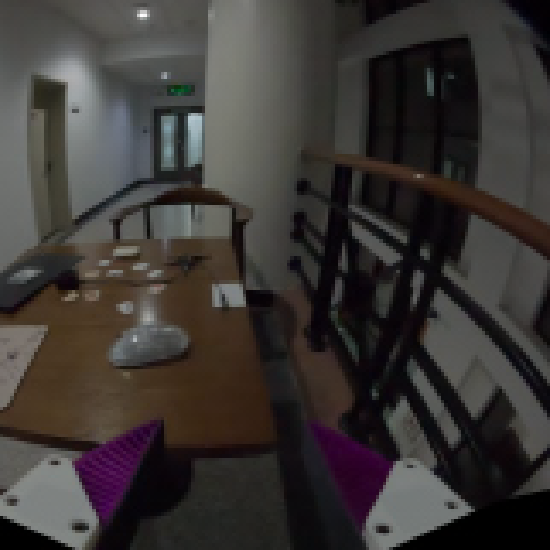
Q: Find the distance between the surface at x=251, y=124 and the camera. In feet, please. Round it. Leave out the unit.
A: 5
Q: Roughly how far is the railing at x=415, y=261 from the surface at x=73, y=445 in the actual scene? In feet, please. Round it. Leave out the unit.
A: 3
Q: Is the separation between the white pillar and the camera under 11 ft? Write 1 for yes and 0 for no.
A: 1
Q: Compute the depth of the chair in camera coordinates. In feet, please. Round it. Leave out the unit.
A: 5
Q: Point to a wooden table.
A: x=90, y=397
